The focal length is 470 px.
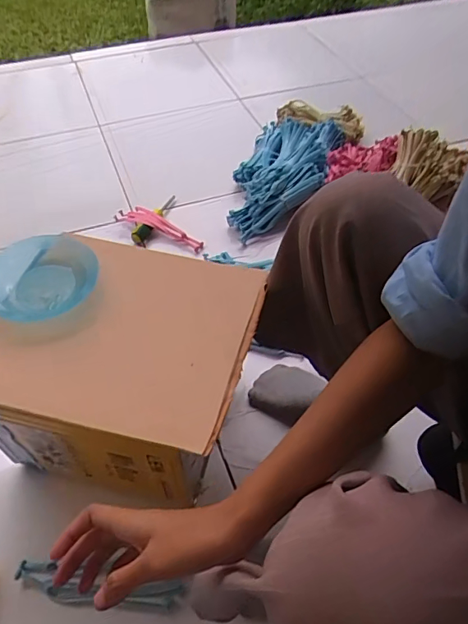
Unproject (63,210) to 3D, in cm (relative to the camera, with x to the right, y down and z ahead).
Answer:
(-52.7, -31.3, 144.0)

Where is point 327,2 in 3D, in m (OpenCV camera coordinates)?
(0.401, -1.334, 2.005)

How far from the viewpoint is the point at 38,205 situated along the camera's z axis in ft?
4.458

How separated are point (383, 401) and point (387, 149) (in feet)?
2.057

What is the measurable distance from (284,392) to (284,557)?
0.452 meters

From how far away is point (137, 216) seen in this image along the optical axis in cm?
93.5

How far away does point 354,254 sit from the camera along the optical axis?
396 mm

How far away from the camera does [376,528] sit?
24.0cm

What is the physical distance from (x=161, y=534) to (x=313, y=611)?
0.425 feet

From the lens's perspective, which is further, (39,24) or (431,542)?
(39,24)

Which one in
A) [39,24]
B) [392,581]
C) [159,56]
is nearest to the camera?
[392,581]

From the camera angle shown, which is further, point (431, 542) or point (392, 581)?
point (431, 542)

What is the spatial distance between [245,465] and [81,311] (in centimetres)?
32.1

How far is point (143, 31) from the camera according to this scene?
7.211ft

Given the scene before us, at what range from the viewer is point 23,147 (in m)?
1.115

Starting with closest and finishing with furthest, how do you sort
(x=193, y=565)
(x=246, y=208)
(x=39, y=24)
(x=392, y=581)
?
(x=392, y=581), (x=193, y=565), (x=246, y=208), (x=39, y=24)

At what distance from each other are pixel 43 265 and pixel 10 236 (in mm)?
990

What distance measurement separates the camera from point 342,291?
16.07 inches

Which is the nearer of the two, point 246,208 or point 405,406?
point 405,406

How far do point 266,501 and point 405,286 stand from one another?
0.615 feet

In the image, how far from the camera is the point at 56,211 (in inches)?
56.03

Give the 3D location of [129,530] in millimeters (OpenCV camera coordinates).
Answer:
(-73, 153, 326)

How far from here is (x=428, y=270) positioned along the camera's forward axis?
327 mm
